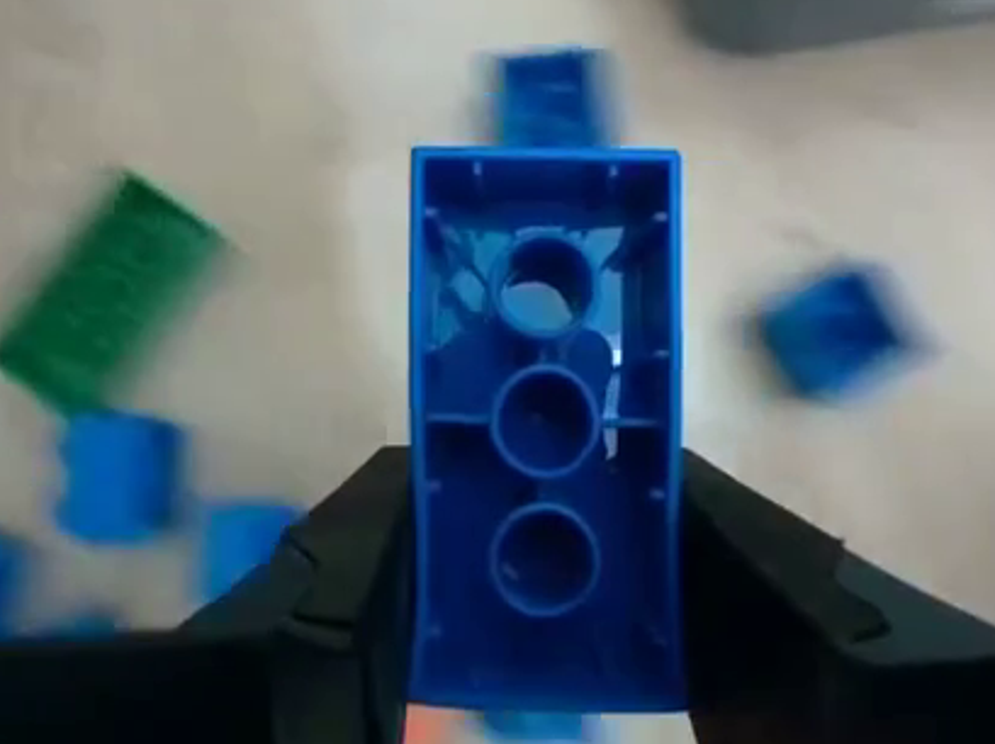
Wedging a spacer between the blue block at [509, 497] and the blue brick at [120, 448], should it be placed just left or right of the blue block at [509, 497] in the image? Left.
If the image is given a quarter turn counterclockwise, would the blue block at [509, 497] end up below or above the green block at [105, 302]? Above.
Once the photo is flipped top to bottom, which side of the frame holds the green block at [105, 302], left or right? Left.
